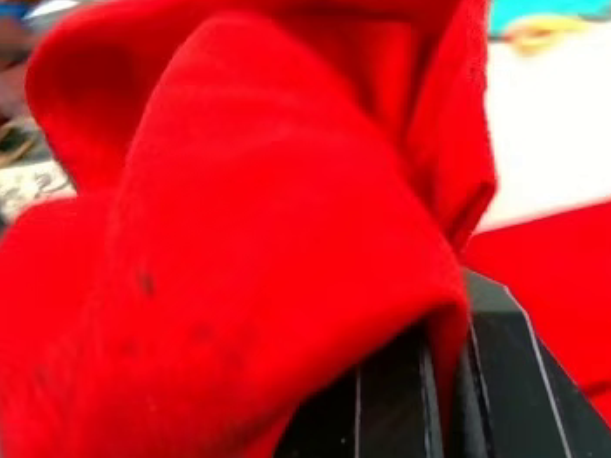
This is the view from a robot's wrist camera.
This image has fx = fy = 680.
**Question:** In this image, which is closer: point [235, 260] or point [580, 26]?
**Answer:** point [235, 260]

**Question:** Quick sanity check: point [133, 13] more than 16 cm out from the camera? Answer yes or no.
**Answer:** no

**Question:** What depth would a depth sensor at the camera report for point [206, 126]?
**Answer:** 8.4 cm

